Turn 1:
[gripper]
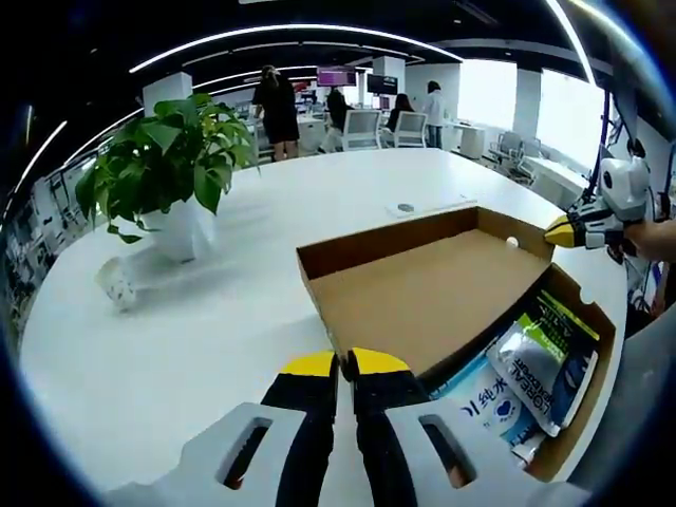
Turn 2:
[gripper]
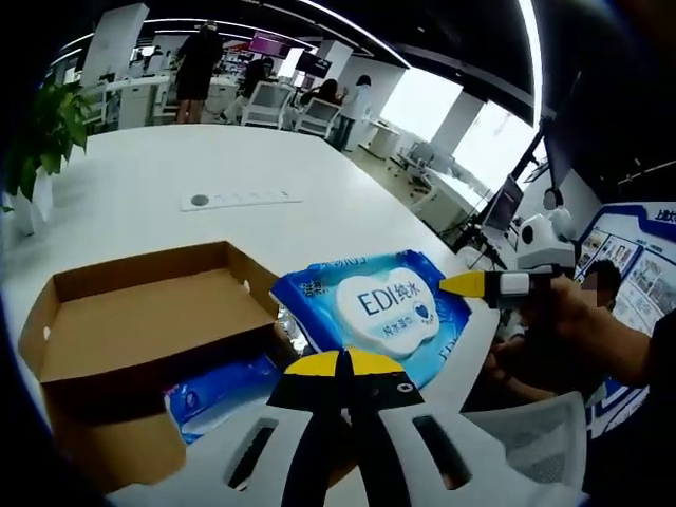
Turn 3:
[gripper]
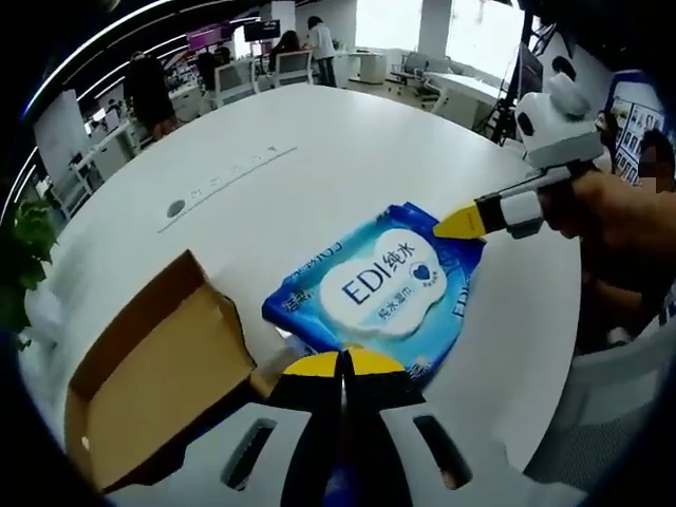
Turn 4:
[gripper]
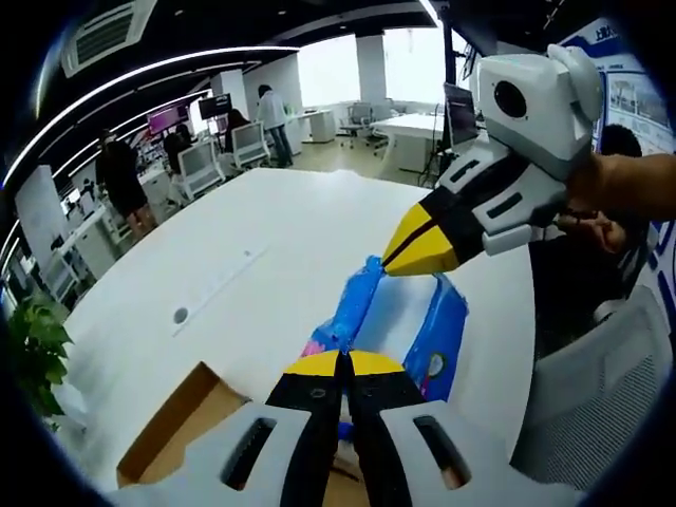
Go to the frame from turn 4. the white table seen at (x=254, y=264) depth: 45 centimeters
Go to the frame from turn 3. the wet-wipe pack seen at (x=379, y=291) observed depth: 15 centimeters
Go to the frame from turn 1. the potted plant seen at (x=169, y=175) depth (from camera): 24 centimeters
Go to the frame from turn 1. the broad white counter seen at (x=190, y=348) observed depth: 22 centimeters
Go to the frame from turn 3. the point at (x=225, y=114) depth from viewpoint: 58 centimeters
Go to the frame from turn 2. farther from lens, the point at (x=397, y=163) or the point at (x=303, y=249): the point at (x=397, y=163)
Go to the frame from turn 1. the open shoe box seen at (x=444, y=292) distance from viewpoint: 20 centimeters
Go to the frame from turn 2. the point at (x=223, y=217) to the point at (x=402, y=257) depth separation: 17 centimeters
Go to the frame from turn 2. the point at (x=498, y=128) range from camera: 338 centimeters
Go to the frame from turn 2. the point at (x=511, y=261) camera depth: 68 centimeters
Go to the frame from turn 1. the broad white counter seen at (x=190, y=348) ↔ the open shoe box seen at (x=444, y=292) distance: 31 centimeters
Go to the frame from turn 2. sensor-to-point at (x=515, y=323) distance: 92 centimeters
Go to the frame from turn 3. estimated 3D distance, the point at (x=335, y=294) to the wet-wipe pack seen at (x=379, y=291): 3 centimeters
